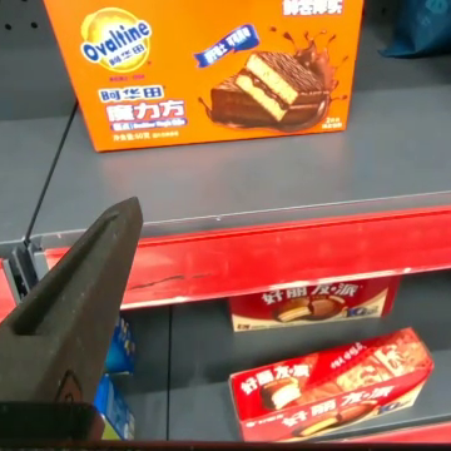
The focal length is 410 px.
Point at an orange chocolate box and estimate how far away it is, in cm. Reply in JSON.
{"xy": [320, 392], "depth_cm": 47.7}
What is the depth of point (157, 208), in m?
0.24
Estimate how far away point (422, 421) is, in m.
0.56
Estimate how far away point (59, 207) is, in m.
0.24
